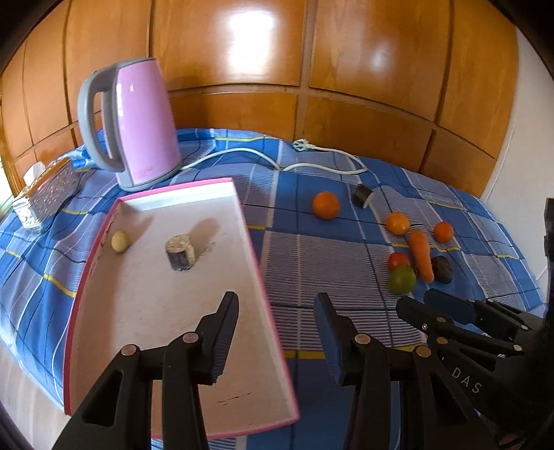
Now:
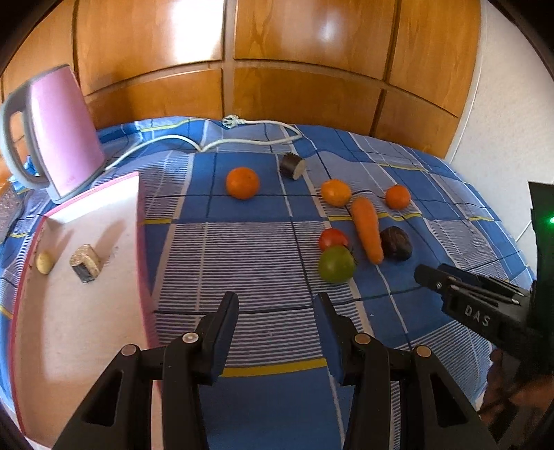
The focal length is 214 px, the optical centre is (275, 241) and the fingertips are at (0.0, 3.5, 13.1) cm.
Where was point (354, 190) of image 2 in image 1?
[411, 223]
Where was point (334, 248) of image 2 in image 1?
[402, 267]
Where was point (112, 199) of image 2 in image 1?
[201, 198]
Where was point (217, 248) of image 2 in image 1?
[309, 257]
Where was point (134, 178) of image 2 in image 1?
[228, 183]
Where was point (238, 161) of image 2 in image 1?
[316, 184]
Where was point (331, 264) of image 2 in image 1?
[399, 279]
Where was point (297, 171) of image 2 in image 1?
[367, 201]
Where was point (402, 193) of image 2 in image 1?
[447, 229]
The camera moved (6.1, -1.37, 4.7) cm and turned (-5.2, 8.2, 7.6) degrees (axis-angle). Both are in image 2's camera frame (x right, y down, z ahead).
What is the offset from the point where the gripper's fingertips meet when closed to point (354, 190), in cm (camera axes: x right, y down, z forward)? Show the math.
In image 1: (411, 223)
Lens distortion: too large to triangulate
Depth ≈ 29.1 cm
Right of the camera ≈ 11.6 cm
Down from the camera ≈ -7.4 cm
From the fingertips = (right, down, depth) - fingertips = (11.6, -7.4, 29.1) - (0.0, 3.5, 13.1) = (11.6, -10.9, 16.0) cm
Between the fingers? no
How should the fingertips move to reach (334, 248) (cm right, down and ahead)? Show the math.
In image 1: (402, 267)
Lens distortion: too large to triangulate
Depth ≈ 17.9 cm
Right of the camera ≈ 5.1 cm
Down from the camera ≈ 0.6 cm
From the fingertips = (right, down, depth) - fingertips = (5.1, 0.6, 17.9) - (0.0, 3.5, 13.1) = (5.1, -2.9, 4.8) cm
Between the fingers? no
